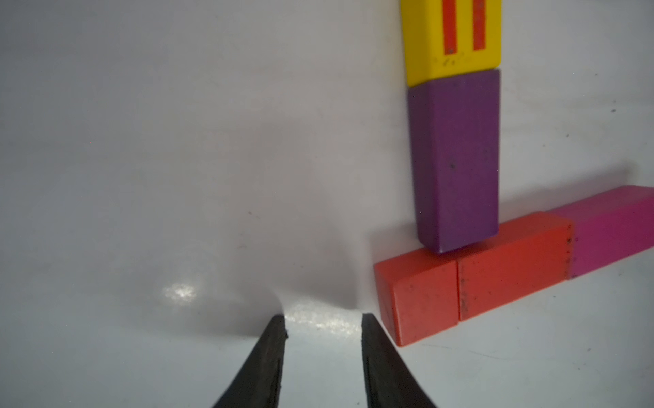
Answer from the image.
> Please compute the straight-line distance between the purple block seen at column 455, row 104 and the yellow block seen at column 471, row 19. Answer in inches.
approx. 0.9 inches
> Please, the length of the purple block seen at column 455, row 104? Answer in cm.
approx. 5.8 centimetres
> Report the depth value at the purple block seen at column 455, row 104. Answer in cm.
approx. 7.6 centimetres
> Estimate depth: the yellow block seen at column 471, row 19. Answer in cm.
approx. 7.2 centimetres
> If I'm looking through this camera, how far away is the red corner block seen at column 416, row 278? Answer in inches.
approx. 3.5 inches
